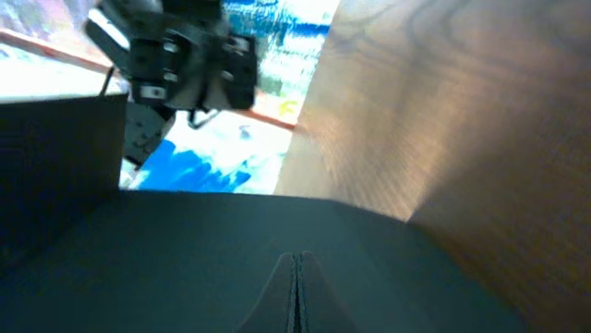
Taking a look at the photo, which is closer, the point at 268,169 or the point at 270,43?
the point at 270,43

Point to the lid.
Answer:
(185,268)

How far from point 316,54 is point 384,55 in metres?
0.520

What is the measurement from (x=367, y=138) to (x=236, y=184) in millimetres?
732

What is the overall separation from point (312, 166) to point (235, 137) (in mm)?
437

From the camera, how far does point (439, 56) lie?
308mm

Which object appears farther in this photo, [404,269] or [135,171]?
[135,171]

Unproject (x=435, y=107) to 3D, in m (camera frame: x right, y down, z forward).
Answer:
(0.140, -0.056, 0.292)

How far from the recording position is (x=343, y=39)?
0.683 metres

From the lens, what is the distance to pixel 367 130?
430 millimetres

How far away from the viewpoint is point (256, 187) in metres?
1.087

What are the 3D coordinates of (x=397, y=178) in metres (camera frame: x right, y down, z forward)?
(0.114, 0.015, 0.325)

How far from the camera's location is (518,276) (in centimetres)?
17.5

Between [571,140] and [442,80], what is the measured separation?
0.470 ft

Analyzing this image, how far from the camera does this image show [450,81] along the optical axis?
0.923ft

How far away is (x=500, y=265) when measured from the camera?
0.187 m

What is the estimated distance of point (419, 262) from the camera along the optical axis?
0.220 m
